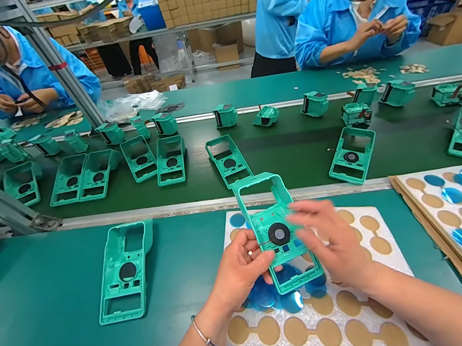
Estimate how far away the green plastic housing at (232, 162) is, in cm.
57.8
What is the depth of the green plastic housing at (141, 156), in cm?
64.6
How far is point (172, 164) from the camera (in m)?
0.596
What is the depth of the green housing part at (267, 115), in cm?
72.2
